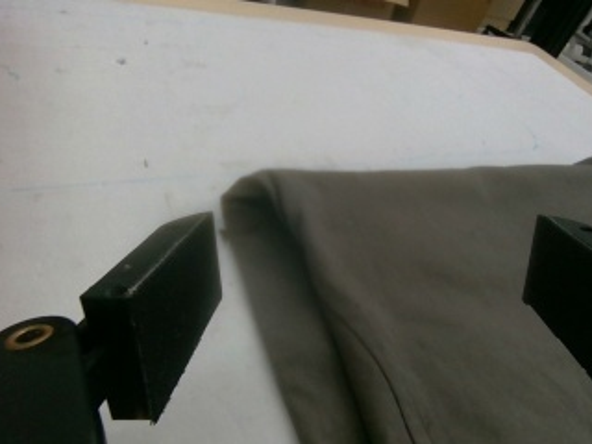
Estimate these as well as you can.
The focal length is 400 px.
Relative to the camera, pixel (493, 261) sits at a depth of 20 cm.
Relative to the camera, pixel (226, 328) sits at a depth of 16 cm.
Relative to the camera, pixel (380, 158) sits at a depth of 26 cm.
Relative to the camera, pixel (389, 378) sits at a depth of 14 cm.
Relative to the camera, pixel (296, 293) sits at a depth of 17 cm.
